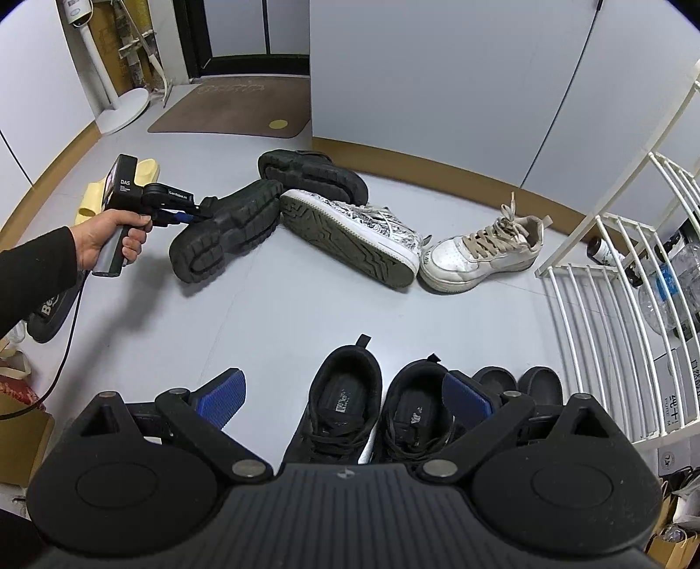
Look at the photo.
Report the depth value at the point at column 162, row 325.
approximately 53.5 cm
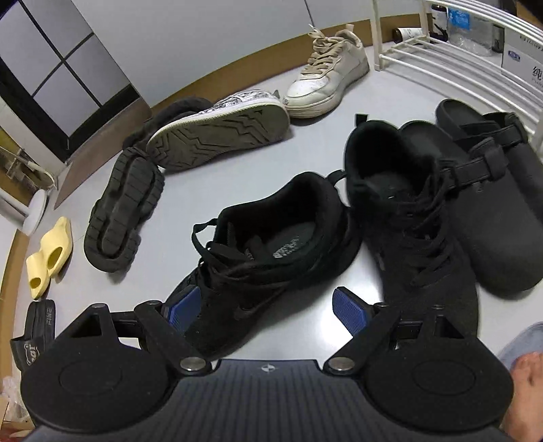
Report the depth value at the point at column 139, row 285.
approximately 39.0 cm
